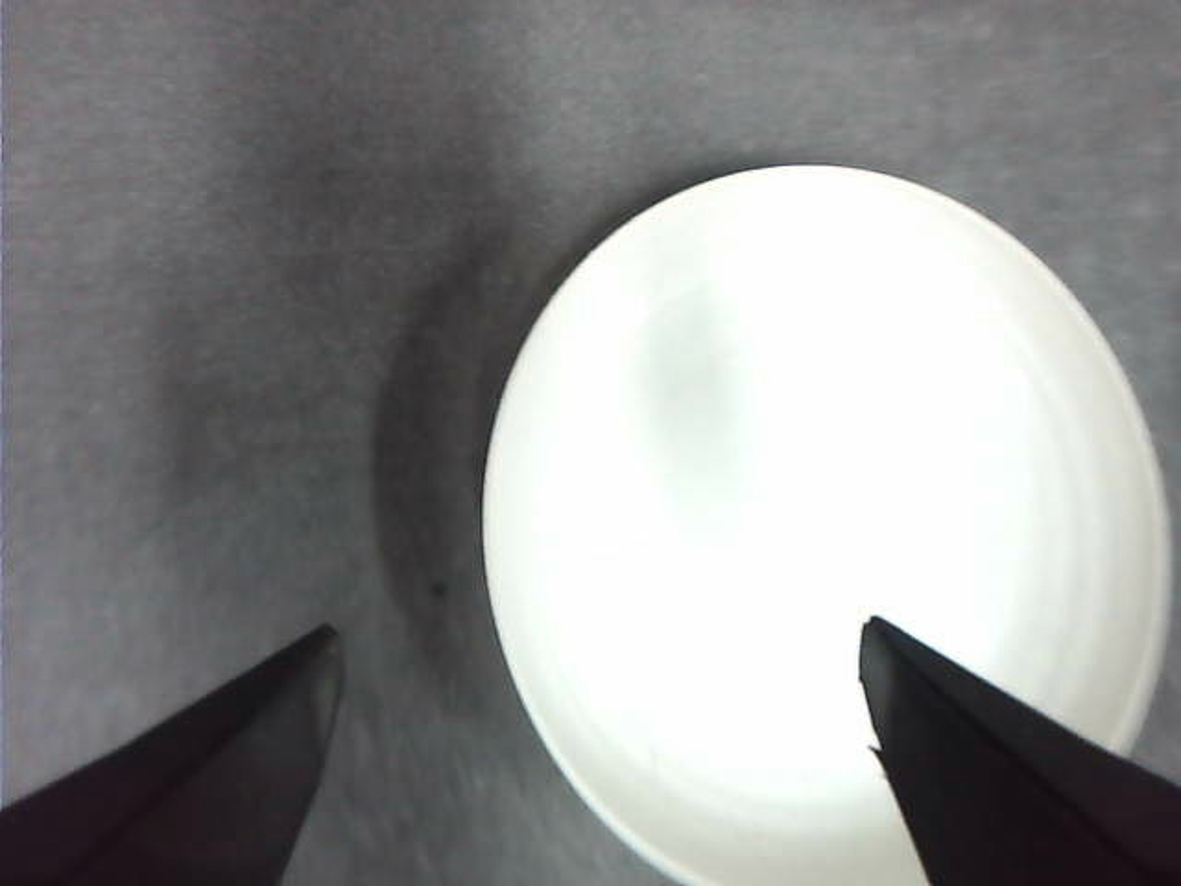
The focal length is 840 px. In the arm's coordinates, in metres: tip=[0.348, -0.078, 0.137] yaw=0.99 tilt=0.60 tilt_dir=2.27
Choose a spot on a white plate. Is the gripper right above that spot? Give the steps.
White plate: pixel (812, 517)
Going straight down, the gripper lands at: (538, 636)
Error right in the picture ≈ 0.086 m
Error up in the picture ≈ 0.033 m
Picture right, in the arm's axes = (cos(yaw), sin(yaw)) = (cos(0.99), sin(0.99)) = (0.549, 0.836)
Picture up, in the arm's axes = (-sin(yaw), cos(yaw)) = (-0.836, 0.549)
Move = error right * picture right + error up * picture up = 0.086 * (0.549, 0.836) + 0.033 * (-0.836, 0.549) = (0.020, 0.090) m
Goal = tip + move = (0.348, -0.078) + (0.020, 0.090) = (0.368, 0.012) m
Length of the move = sqrt(0.020^2 + 0.090^2) = 0.092 m
Lined up (within 0.02 m)? 0.092 >= 0.02, so no
